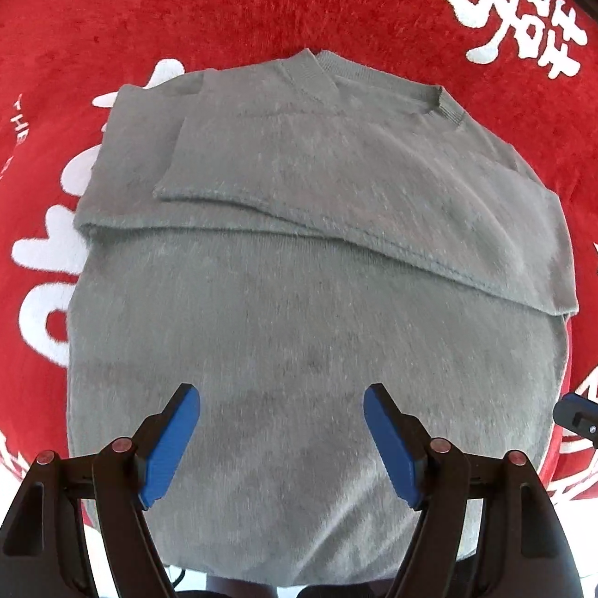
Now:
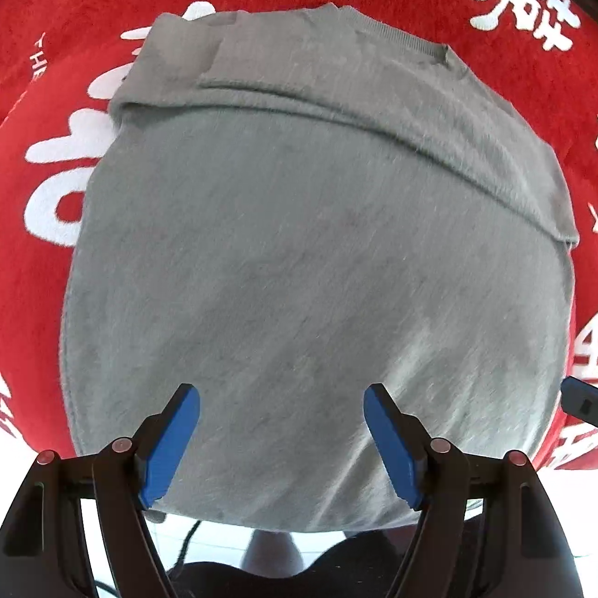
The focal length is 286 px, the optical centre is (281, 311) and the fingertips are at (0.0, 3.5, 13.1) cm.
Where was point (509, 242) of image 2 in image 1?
[496, 339]
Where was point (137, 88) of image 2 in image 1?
[98, 199]
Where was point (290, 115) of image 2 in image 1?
[250, 235]
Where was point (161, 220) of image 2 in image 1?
[137, 358]
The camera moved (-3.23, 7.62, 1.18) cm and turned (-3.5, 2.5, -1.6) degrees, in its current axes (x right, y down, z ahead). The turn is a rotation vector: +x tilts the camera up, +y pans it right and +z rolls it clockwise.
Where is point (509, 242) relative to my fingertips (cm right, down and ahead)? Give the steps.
Match in image 1: (496, 339)
Lens distortion: too large to triangulate
Depth by eye ≈ 18.5 cm
Right of the camera ≈ 20.1 cm
Down from the camera ≈ -6.1 cm
From the fingertips = (right, down, depth) - fingertips = (20.1, -6.1, 18.5) - (0.0, 3.5, 13.1) = (20.1, -9.6, 5.4) cm
Would the fingertips close on that exact spot? no
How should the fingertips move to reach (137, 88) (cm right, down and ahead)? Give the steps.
Match in image 1: (98, 199)
Lens distortion: too large to triangulate
Depth by eye ≈ 15.6 cm
Right of the camera ≈ -11.6 cm
Down from the camera ≈ -18.1 cm
From the fingertips = (right, down, depth) - fingertips = (-11.6, -18.1, 15.6) - (0.0, 3.5, 13.1) = (-11.6, -21.6, 2.5) cm
Would the fingertips close on that exact spot? no
